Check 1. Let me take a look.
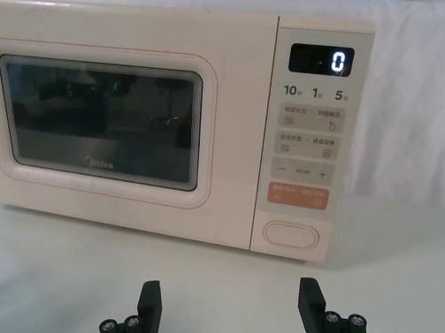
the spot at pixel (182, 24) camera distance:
31 cm
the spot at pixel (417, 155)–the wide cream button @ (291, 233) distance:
37 cm
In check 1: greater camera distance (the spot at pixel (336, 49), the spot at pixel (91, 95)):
the spot at pixel (91, 95)
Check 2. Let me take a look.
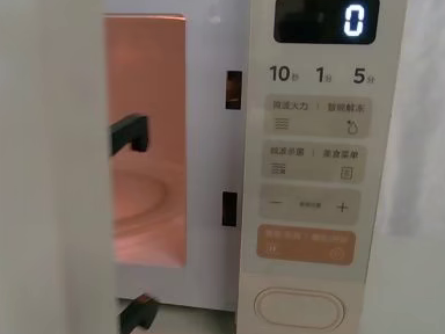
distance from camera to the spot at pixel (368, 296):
39 cm
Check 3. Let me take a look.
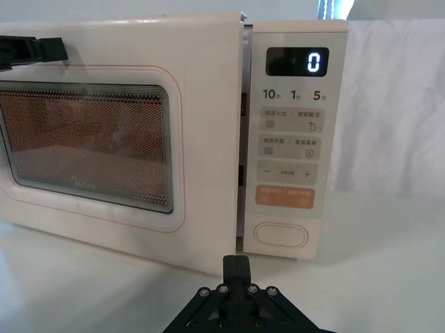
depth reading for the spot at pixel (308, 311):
25 cm
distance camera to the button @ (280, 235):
29 cm
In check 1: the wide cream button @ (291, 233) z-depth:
36 cm
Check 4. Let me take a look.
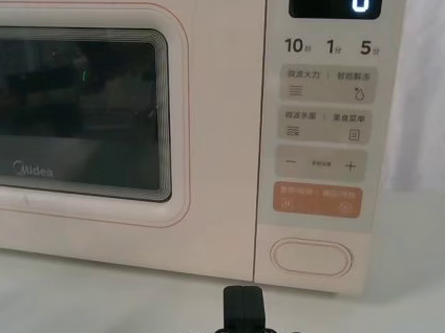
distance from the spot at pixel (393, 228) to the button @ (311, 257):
17 cm
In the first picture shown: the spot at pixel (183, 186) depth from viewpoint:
37 cm
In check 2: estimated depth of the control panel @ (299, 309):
29 cm
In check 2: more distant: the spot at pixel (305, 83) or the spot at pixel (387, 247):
the spot at pixel (387, 247)
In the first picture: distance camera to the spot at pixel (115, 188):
39 cm
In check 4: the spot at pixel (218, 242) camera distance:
31 cm
